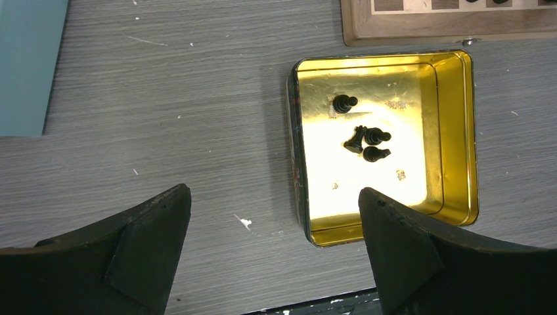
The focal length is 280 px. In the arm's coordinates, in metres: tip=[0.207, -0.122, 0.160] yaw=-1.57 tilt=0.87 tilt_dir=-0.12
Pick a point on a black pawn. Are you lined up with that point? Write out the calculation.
Black pawn: at (374, 153)
Where the gripper would land if it went straight down: (255, 175)
Offset right in the image ~ 0.123 m
Offset up in the image ~ 0.023 m
Image right, in the arm's axes = (cos(yaw), sin(yaw)) = (cos(-1.57), sin(-1.57)) = (0.001, -1.000)
Image up, in the arm's axes = (-sin(yaw), cos(yaw)) = (1.000, 0.001)
Move = offset right * image right + offset up * image up = 0.123 * (0.001, -1.000) + 0.023 * (1.000, 0.001) = (0.023, -0.123) m
Target = tip + move = (0.207, -0.122) + (0.023, -0.123) = (0.230, -0.245) m
Length of the move = sqrt(0.023**2 + (-0.123)**2) = 0.125 m
Lined up (within 0.02 m)? 0.125 >= 0.02, so no
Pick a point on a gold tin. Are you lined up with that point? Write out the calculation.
Gold tin: at (412, 88)
Where the gripper would land if it went straight down: (255, 175)
Offset right in the image ~ 0.171 m
Offset up in the image ~ 0.095 m
Image right, in the arm's axes = (cos(yaw), sin(yaw)) = (cos(-1.57), sin(-1.57)) = (0.001, -1.000)
Image up, in the arm's axes = (-sin(yaw), cos(yaw)) = (1.000, 0.001)
Move = offset right * image right + offset up * image up = 0.171 * (0.001, -1.000) + 0.095 * (1.000, 0.001) = (0.095, -0.171) m
Target = tip + move = (0.207, -0.122) + (0.095, -0.171) = (0.302, -0.293) m
Length of the move = sqrt(0.095**2 + (-0.171)**2) = 0.196 m
Lined up (within 0.02 m)? 0.196 >= 0.02, so no
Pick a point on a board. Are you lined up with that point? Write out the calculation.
Board: at (381, 22)
Where the gripper would land if it went straight down: (255, 175)
Offset right in the image ~ 0.121 m
Offset up in the image ~ 0.151 m
Image right, in the arm's axes = (cos(yaw), sin(yaw)) = (cos(-1.57), sin(-1.57)) = (0.001, -1.000)
Image up, in the arm's axes = (-sin(yaw), cos(yaw)) = (1.000, 0.001)
Move = offset right * image right + offset up * image up = 0.121 * (0.001, -1.000) + 0.151 * (1.000, 0.001) = (0.151, -0.121) m
Target = tip + move = (0.207, -0.122) + (0.151, -0.121) = (0.358, -0.243) m
Length of the move = sqrt(0.151**2 + (-0.121)**2) = 0.193 m
Lined up (within 0.02 m)? 0.193 >= 0.02, so no
